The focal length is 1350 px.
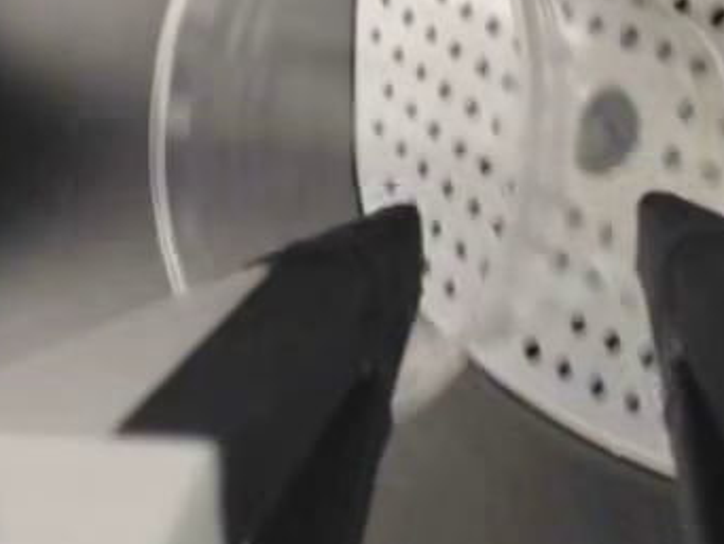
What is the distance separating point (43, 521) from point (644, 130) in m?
0.197

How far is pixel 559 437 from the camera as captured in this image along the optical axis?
0.982 feet

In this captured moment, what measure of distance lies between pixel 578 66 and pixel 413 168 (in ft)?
0.167

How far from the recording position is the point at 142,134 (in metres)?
0.447

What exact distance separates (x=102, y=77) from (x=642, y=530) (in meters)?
0.269

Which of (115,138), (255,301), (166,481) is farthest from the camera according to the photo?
(115,138)

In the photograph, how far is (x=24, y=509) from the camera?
0.065 m

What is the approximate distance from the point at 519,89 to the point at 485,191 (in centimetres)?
2.2

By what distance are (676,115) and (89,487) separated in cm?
19.1

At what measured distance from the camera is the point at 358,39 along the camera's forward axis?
1.016ft

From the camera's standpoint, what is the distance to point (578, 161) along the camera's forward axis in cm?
25.8

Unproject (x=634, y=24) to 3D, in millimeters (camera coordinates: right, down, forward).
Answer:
(50, -46, 246)

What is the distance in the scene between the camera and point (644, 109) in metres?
0.245

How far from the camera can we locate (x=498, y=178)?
0.901ft

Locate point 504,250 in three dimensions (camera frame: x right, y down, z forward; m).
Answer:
(0.029, -0.004, 0.272)

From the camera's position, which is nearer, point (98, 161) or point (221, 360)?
point (221, 360)

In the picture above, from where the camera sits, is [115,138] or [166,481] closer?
[166,481]

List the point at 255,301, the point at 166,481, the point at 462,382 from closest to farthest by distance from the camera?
the point at 166,481
the point at 255,301
the point at 462,382

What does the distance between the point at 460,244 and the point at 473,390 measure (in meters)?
0.051

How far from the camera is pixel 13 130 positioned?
52.5 centimetres

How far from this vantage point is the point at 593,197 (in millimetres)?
255

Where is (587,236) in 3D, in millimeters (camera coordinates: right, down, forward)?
(43, -7, 256)

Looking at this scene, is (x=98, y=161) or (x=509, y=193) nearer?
(x=509, y=193)
